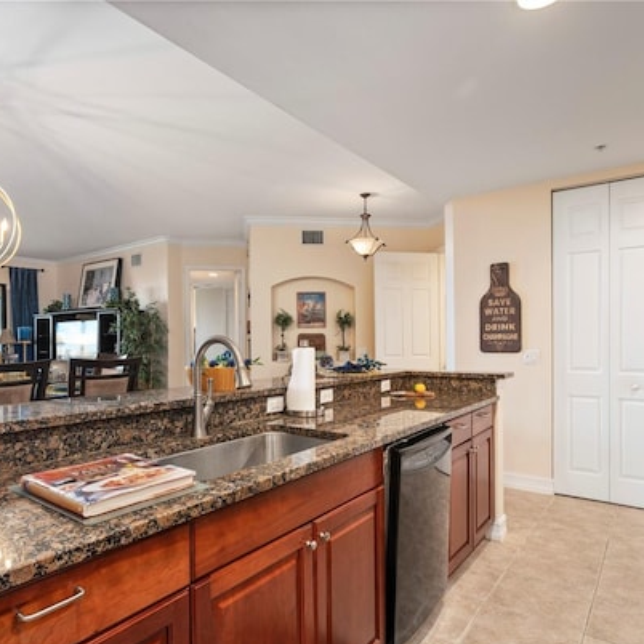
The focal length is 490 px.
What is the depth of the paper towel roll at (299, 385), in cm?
230.5
